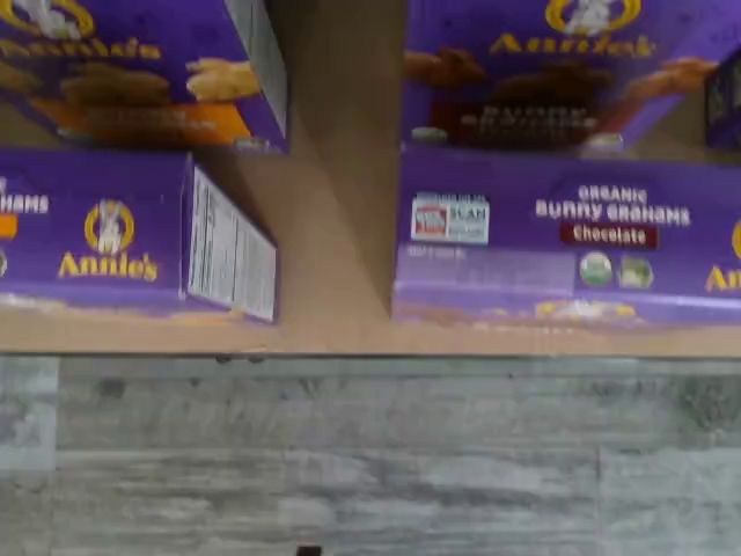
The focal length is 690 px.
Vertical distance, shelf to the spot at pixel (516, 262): 8 in
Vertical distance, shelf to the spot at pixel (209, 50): 5 in
